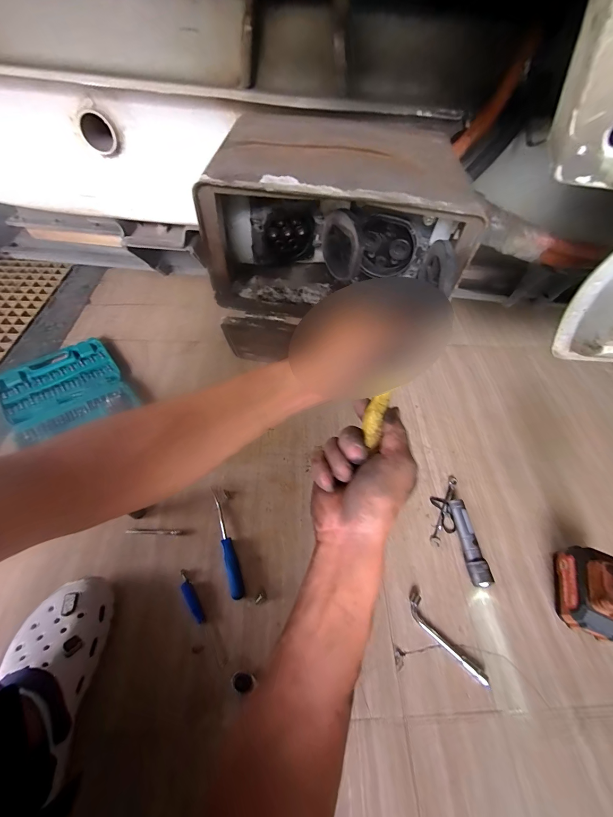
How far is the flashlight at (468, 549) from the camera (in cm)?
59.3
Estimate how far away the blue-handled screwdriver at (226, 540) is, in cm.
57.7
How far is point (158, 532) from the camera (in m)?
0.592
